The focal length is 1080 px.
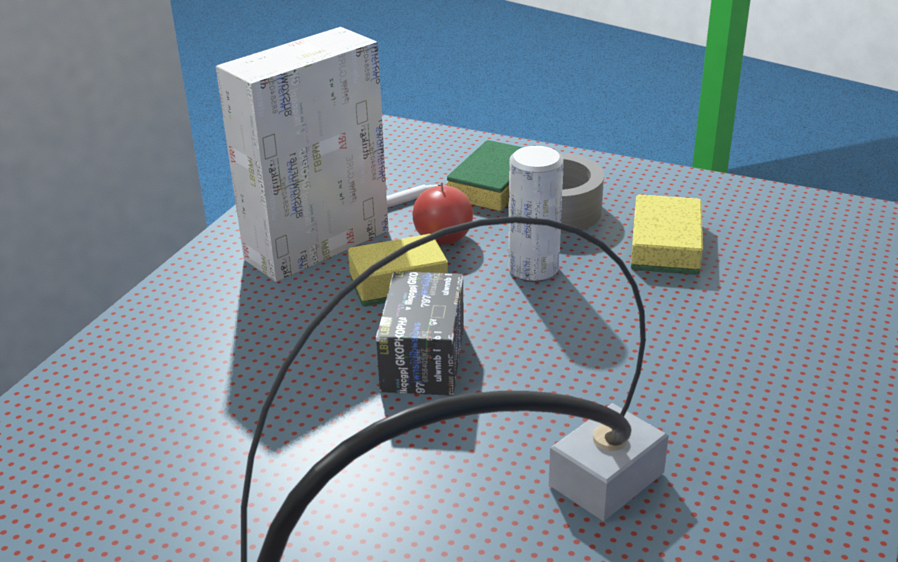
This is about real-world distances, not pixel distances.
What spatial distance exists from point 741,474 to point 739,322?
0.217 meters

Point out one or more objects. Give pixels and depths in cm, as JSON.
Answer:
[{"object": "box", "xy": [305, 149], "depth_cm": 109.2}]

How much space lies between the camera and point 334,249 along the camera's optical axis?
1.175m

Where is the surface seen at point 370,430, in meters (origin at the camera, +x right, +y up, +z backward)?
(-0.042, -0.079, -0.574)

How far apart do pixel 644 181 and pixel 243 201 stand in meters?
0.486

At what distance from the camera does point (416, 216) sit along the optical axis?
116.9 centimetres

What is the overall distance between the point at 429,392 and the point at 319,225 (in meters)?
0.262

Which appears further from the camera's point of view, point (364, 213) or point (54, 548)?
point (364, 213)

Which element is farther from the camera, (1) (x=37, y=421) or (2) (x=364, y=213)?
(2) (x=364, y=213)

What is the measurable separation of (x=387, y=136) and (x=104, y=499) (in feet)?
2.267

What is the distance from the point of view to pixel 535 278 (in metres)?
1.120

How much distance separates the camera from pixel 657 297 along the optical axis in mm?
1099

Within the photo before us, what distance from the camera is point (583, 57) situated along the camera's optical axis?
11.458 ft

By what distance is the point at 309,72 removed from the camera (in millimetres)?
1056

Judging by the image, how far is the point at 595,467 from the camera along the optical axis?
2.722ft

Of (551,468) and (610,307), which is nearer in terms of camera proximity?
(551,468)

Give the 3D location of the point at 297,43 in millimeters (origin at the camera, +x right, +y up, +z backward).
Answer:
(-153, 241, -1100)

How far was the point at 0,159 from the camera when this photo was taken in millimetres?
1315
